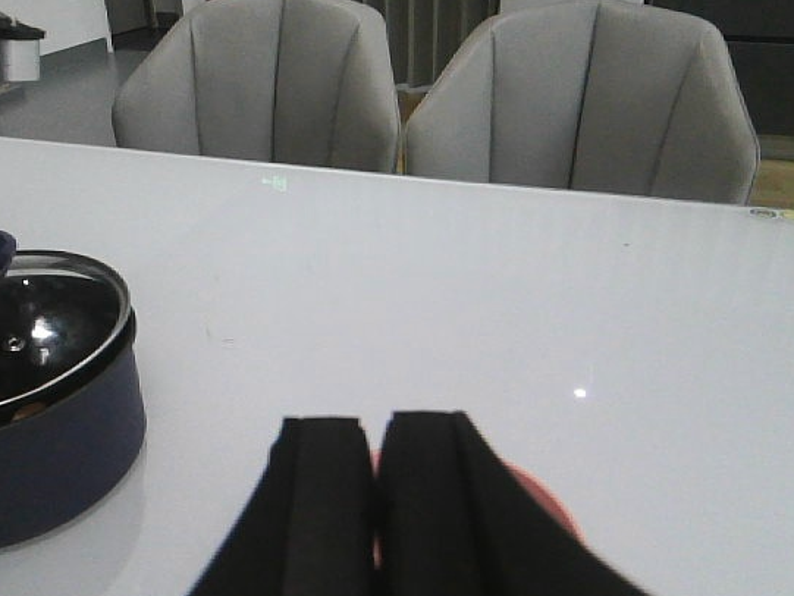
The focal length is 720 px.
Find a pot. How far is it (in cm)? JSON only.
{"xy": [18, 429], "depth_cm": 35.4}
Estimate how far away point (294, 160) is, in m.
1.167
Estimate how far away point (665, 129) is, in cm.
94.9
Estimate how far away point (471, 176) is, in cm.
104.6
